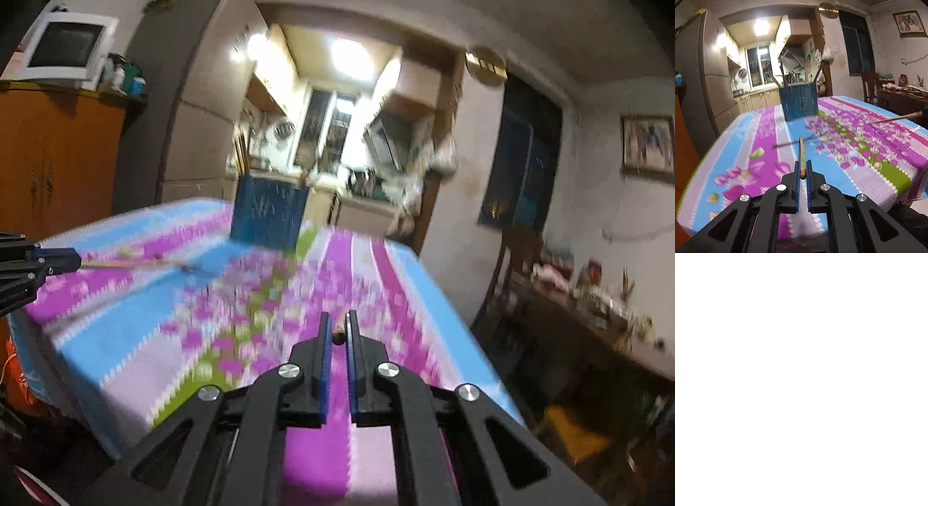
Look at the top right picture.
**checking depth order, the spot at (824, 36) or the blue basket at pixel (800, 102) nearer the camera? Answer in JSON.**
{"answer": "blue basket at pixel (800, 102)"}

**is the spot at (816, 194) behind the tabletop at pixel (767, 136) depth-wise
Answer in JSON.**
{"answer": false}

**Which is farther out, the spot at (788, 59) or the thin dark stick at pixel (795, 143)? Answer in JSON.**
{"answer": "spot at (788, 59)"}

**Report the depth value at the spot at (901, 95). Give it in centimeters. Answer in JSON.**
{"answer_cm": 77.9}

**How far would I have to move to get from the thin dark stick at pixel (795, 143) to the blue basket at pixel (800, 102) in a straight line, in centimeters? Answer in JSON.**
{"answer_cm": 20.2}

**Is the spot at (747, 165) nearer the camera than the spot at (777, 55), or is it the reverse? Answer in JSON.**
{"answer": "spot at (747, 165)"}

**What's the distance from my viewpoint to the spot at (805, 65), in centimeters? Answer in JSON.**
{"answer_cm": 228.0}

